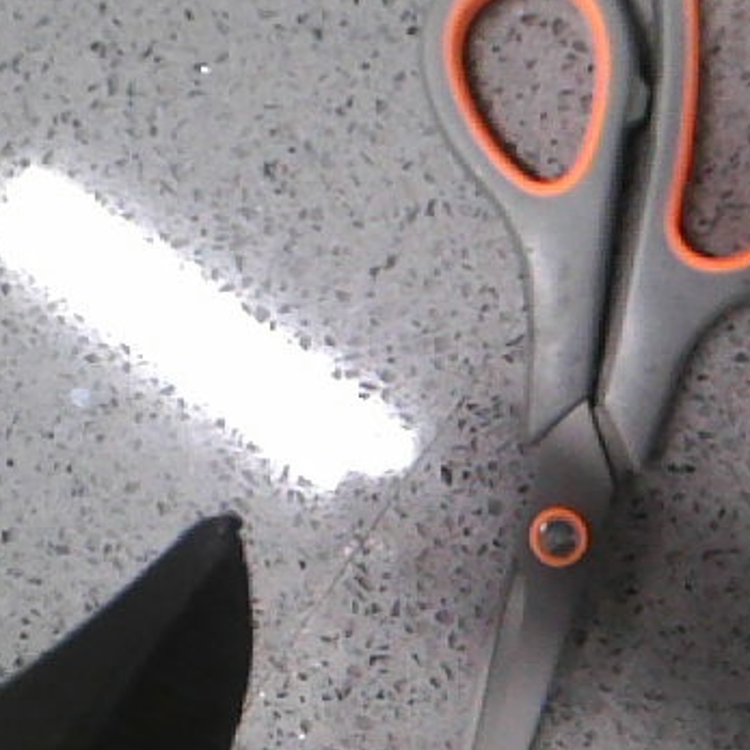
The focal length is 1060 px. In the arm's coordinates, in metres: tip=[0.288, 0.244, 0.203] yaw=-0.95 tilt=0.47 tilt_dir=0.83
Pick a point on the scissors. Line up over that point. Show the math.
Scissors: pixel (614, 329)
Where the gripper would land: (560, 510)
Error right in the image ≈ 0.011 m
Error up in the image ≈ 0.033 m
Image right, in the arm's axes = (cos(yaw), sin(yaw)) = (cos(-0.95), sin(-0.95)) = (0.582, -0.813)
Image up, in the arm's axes = (-sin(yaw), cos(yaw)) = (0.813, 0.582)
Move = error right × image right + error up × image up = 0.011 × (0.582, -0.813) + 0.033 × (0.813, 0.582) = (0.033, 0.010) m
Goal = tip + move = (0.288, 0.244) + (0.033, 0.010) = (0.321, 0.254) m
Distance to move = √(0.033² + 0.010²) = 0.034 m
Lined up before the move (within 0.02 m)? 0.034 ≥ 0.02, so no
